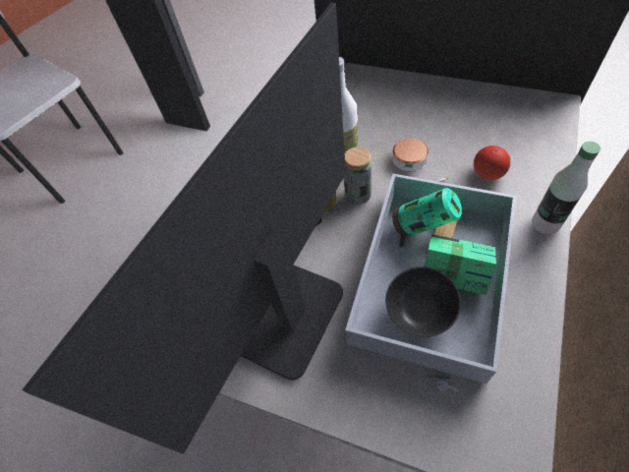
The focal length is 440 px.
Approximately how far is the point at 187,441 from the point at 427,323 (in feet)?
1.54

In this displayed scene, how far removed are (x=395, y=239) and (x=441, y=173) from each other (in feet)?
0.73

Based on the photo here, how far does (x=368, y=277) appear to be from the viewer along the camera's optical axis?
90.1 centimetres

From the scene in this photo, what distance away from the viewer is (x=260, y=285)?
0.71m

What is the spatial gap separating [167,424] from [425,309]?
19.91 inches

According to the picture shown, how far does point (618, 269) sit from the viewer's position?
1.12 m

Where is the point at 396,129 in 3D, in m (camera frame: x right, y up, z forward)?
(0.216, 0.280, 1.160)

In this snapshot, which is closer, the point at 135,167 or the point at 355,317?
the point at 355,317

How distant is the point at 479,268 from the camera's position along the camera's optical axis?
0.83 m

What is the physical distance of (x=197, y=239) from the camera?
19.81 inches

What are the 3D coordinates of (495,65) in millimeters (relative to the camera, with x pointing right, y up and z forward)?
(483, 454, 1175)

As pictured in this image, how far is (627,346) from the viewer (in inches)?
38.23

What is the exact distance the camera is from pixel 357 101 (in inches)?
48.57

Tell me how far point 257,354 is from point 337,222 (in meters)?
0.35

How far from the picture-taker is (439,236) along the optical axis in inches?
35.09

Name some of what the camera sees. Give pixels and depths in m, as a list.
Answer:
- bottle (565, 191): 0.834 m
- can (410, 154): 1.060 m
- jar (358, 175): 0.944 m
- box (463, 263): 0.832 m

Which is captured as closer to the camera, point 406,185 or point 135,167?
point 406,185

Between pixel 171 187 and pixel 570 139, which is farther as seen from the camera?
pixel 171 187
